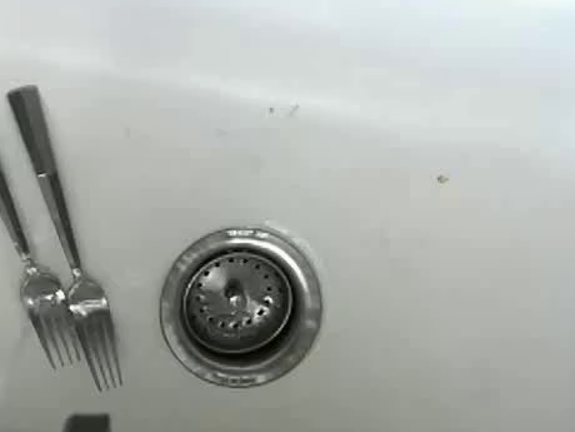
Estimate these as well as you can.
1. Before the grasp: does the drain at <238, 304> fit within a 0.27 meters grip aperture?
Yes.
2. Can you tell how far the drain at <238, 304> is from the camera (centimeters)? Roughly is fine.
The drain at <238, 304> sits about 65 centimeters away.
